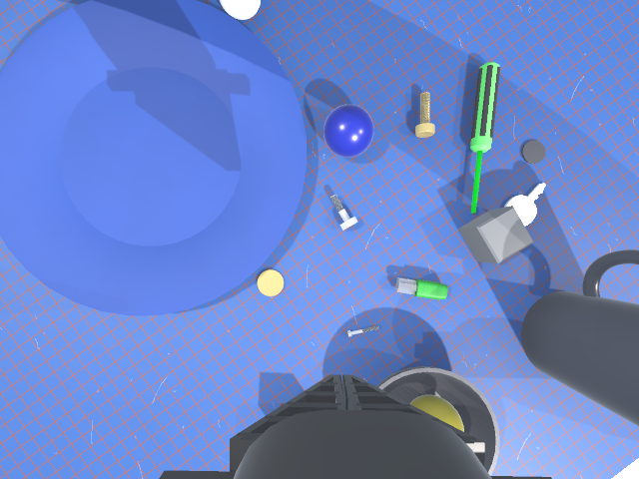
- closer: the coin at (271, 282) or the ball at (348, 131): The ball
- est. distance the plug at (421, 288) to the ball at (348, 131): 136 millimetres
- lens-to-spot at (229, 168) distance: 255 millimetres
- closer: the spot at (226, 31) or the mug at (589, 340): The mug at (589, 340)
